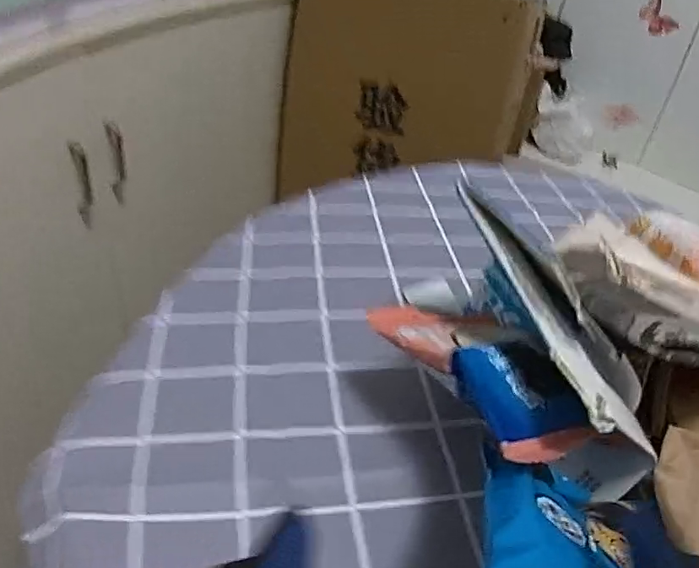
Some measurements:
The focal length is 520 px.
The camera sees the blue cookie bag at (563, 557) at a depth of 3.8 in.
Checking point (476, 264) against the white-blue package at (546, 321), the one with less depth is the white-blue package at (546, 321).
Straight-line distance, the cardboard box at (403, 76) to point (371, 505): 35.5 in.
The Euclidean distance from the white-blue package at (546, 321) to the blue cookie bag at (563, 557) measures 2.8 in.
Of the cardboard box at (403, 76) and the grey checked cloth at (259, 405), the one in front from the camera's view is the grey checked cloth.
